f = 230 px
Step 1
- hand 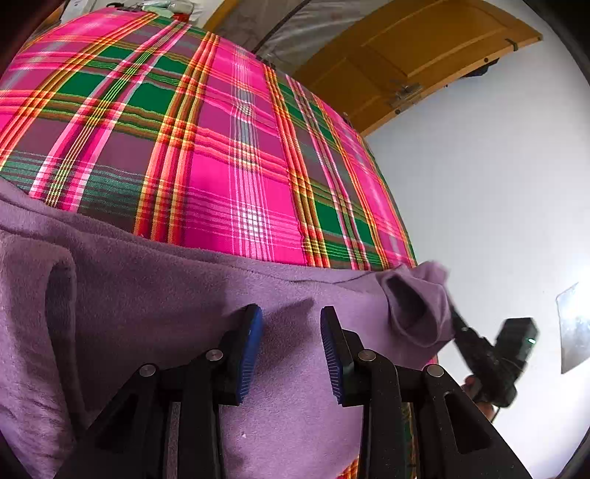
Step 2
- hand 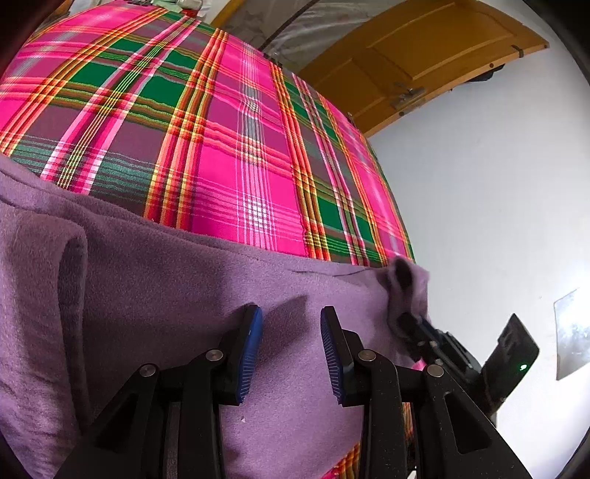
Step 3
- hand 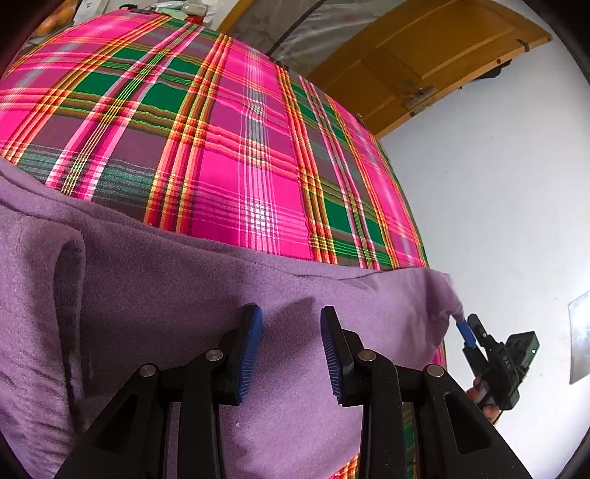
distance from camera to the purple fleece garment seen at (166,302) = 8.8 cm
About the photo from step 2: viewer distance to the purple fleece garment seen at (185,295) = 9.5 cm
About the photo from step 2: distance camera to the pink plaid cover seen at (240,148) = 17.3 cm
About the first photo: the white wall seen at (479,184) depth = 72.2 cm
